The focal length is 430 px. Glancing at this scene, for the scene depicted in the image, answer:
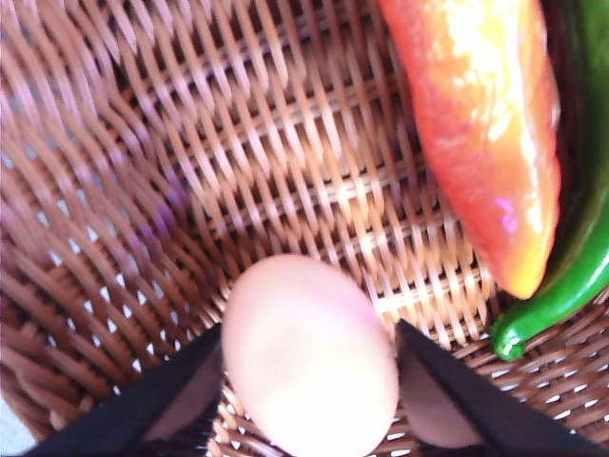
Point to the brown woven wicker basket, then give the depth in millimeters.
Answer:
(239, 143), 118 millimeters

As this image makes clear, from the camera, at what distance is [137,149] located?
11.4cm

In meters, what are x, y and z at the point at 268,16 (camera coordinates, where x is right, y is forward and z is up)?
(-0.012, 0.107, 0.052)

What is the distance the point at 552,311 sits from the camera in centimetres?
12.9

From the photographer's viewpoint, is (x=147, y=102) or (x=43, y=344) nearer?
(x=43, y=344)

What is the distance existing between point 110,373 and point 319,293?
0.051 metres

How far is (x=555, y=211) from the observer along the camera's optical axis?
0.106 metres

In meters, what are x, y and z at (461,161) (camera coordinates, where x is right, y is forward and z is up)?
(0.033, 0.098, 0.015)

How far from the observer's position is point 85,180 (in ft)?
0.333

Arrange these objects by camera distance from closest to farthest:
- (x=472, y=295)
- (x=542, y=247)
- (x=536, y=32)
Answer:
(x=536, y=32) < (x=542, y=247) < (x=472, y=295)

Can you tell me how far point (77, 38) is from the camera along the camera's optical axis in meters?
0.103

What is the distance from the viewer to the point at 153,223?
0.385ft

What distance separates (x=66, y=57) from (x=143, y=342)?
0.231ft

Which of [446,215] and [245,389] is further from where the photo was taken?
[446,215]

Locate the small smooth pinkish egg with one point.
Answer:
[309, 357]

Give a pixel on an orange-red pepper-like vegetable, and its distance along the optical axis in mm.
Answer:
(485, 125), 92 mm

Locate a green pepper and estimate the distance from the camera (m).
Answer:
[571, 258], 0.121 m

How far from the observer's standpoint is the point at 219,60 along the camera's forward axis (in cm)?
11.0

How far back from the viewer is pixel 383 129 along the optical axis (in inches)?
4.67

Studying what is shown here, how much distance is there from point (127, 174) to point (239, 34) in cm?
4.6

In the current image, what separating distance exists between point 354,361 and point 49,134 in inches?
3.37
